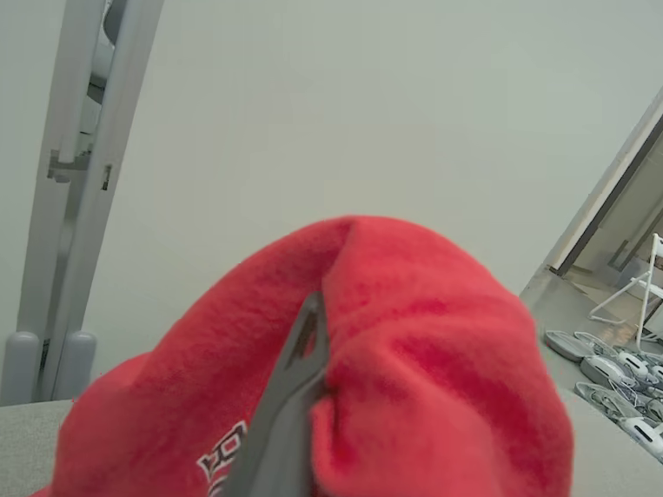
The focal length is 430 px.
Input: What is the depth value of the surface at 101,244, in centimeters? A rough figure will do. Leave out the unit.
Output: 56
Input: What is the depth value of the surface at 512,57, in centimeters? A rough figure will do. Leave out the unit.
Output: 68
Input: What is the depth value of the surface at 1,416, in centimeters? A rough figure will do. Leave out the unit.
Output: 33
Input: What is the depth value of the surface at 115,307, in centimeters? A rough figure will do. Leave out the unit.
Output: 62
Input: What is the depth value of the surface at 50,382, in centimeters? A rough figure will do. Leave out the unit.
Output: 62
